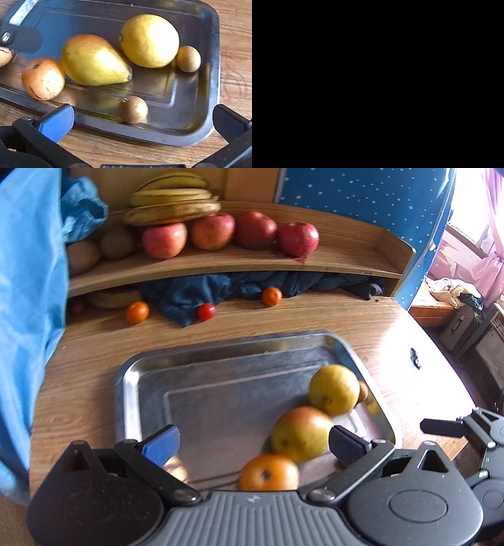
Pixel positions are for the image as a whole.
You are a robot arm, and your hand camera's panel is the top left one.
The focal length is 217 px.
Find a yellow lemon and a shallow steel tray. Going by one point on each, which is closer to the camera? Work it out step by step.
Yellow lemon: pixel (149, 40), depth ≈ 20.5 cm
Shallow steel tray: pixel (213, 40), depth ≈ 25.1 cm
Compare the depths: 20.5 < 25.1
Answer: yellow lemon
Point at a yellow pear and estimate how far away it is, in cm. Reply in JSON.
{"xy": [93, 60], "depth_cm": 19.5}
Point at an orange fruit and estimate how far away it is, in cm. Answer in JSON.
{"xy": [43, 78], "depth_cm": 19.0}
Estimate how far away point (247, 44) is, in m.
0.262
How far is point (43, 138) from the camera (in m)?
0.071
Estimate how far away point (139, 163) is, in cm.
17.7
